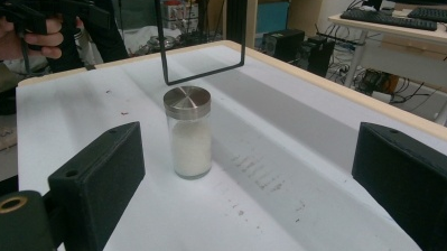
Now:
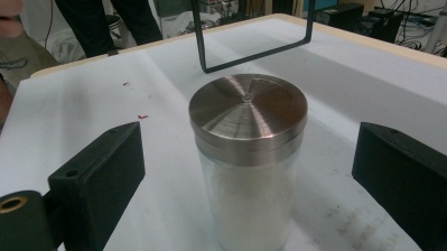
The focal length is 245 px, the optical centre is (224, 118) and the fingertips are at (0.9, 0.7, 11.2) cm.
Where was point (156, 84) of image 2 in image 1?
[131, 92]
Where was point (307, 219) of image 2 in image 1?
[222, 161]
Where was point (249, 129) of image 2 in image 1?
[188, 105]
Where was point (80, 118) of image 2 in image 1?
[77, 114]
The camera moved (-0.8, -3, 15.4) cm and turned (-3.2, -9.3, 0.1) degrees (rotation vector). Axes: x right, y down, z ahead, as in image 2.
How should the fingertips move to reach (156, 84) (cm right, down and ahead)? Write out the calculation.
Match in image 1: (131, 92)
Lens distortion: small, but the parallax is too slight for a reliable depth
Estimated depth ≈ 34.8 cm
Right of the camera = (x − centre x) × depth / focal length = (156 − 224) × 34.8 / 245 = -9.7 cm
Down from the camera = (y − centre y) × depth / focal length = (84 − 118) × 34.8 / 245 = -4.8 cm
Offset = (right, down, depth) − fingertips = (-9.7, -4.8, 34.8) − (0.9, 0.7, 11.2) = (-10.6, -5.5, 23.6) cm
Is that point where the fingertips would close? no
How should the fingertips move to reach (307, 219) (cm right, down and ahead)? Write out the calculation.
Match in image 1: (222, 161)
Lens distortion: small
Without the rotation = (222, 161) rotated by (3.2, 9.3, -0.1) degrees = (262, 147)
Parallax in y = 147 − 219 = -72 px
Pixels from centre = 147 − 118 = 29 px
Depth = (focal length × move down − pixels from centre × move ahead) / parallax = (245 × (-3) − 29 × 15.4) / (-72) = (-735 − 446.6) / (-72) = -1181.6 / (-72) = 16.4 cm
Right of the camera = (x − centre x) × depth / focal length = (307 − 224) × 16.4 / 245 = 5.6 cm
Down from the camera = (y − centre y) × depth / focal length = (219 − 118) × 16.4 / 245 = 6.8 cm
Offset = (right, down, depth) − fingertips = (5.6, 6.8, 16.4) − (0.9, 0.7, 11.2) = (4.7, 6.1, 5.2) cm
Is that point where the fingertips would close? no
